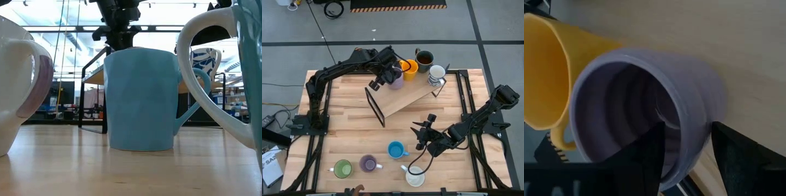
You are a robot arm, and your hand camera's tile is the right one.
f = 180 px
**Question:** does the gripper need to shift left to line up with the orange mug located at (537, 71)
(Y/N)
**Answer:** Y

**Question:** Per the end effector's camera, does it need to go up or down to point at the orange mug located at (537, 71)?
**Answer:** up

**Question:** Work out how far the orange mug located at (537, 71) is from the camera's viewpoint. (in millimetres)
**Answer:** 151

